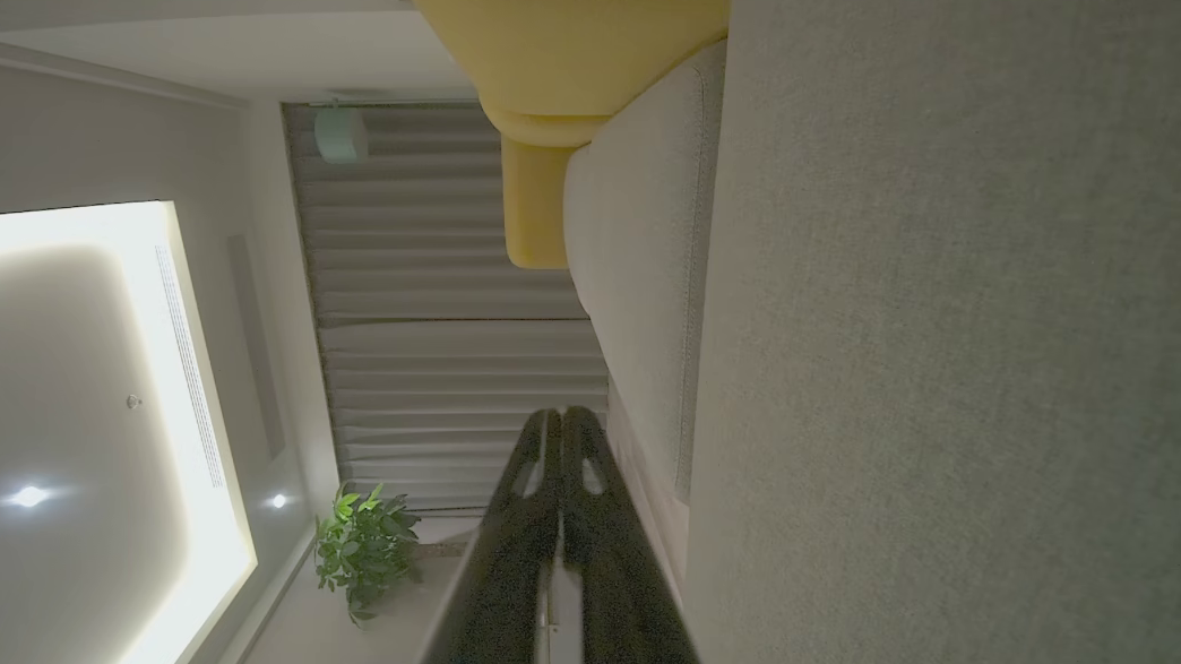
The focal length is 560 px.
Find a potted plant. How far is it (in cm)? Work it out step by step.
Pixel: (367, 537)
Endpoints: (367, 497), (369, 618)
Size in pixels = sqrt((369 - 367)**2 + (618 - 497)**2) = 121 px
Actual size ~ 75.4 cm
Distance from the camera = focal length * actual size / size in pixels = 560 * 75.4 / 121 = 349.0 cm
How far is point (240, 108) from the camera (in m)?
3.39
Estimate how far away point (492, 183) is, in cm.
367.1
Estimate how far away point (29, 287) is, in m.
1.96
